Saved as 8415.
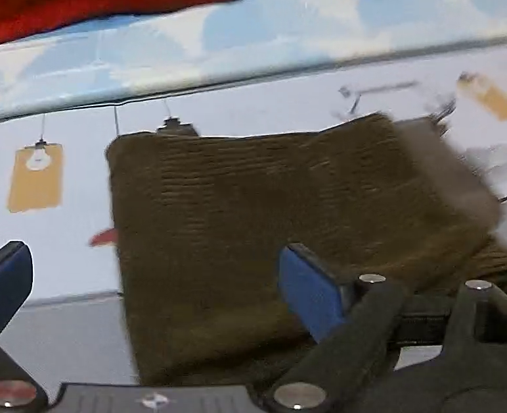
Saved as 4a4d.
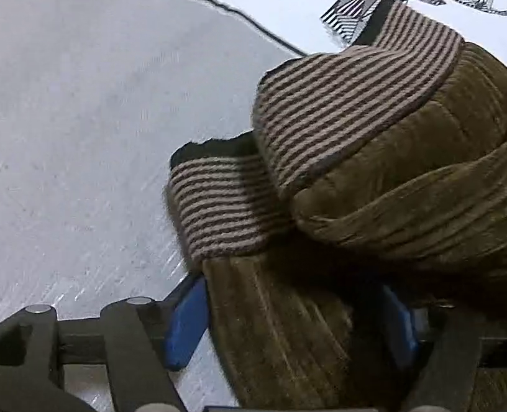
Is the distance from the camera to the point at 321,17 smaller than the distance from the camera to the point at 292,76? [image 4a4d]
No.
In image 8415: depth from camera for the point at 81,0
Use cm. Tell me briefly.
Maybe 79.8 centimeters.
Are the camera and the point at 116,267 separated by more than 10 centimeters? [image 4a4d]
Yes.
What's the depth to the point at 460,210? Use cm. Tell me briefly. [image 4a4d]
10.9 centimeters or so.
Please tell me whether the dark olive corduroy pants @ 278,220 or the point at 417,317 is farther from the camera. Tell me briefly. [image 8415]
Probably the dark olive corduroy pants @ 278,220.
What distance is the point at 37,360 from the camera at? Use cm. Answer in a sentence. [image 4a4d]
It's roughly 7.8 centimeters from the lens.
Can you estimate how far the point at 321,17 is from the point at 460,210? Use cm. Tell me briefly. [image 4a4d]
roughly 18.8 centimeters
